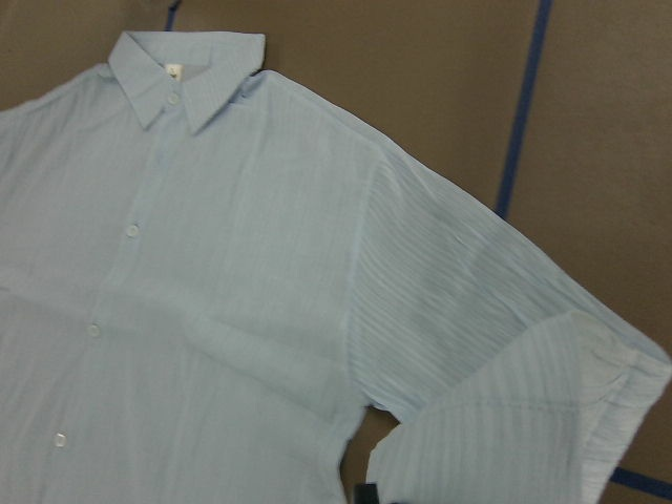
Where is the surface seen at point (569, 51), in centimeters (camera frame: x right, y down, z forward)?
(18.4, -15.7, 38.4)

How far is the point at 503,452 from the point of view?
209 mm

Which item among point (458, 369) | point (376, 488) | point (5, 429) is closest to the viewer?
point (376, 488)

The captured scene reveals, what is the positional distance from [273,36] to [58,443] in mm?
453

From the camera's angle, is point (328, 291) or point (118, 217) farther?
point (118, 217)

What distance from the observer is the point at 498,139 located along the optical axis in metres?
0.39

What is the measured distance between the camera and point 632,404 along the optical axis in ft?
0.95

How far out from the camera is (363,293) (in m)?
0.39

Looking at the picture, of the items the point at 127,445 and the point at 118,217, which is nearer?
the point at 127,445

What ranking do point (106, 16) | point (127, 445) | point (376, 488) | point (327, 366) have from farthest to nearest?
point (106, 16) > point (127, 445) > point (327, 366) > point (376, 488)

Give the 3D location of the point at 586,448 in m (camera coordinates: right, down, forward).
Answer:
(0.146, 0.116, 0.284)

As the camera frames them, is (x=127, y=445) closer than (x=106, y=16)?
Yes

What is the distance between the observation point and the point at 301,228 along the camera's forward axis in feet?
1.41

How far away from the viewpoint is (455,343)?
36.2cm

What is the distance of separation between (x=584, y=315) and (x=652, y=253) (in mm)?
68

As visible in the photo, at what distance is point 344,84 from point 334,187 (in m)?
0.10

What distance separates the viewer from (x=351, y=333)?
37.9 cm

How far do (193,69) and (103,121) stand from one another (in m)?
0.12

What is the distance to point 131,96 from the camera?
54.2 centimetres

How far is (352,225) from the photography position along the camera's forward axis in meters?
0.41

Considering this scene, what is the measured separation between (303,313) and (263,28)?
0.30m

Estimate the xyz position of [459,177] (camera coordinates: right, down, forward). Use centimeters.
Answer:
(9.8, -5.8, 39.1)

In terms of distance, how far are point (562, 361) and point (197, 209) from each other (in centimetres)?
35.5
